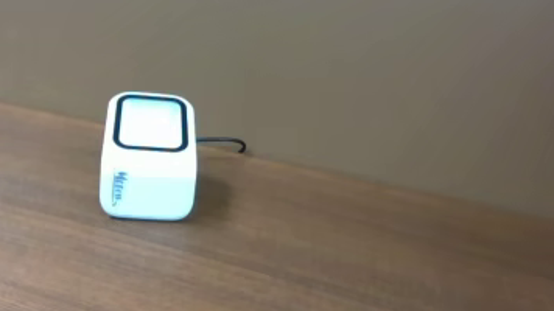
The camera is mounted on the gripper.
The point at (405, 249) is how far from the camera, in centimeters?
It's about 50.9 cm away.
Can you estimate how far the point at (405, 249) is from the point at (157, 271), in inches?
Around 9.5 in.
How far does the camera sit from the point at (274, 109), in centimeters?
Somewhere near 62.1 cm.
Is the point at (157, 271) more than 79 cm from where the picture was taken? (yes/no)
No
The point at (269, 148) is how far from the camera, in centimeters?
64.4 cm.
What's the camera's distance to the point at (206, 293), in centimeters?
Close to 39.1 cm.
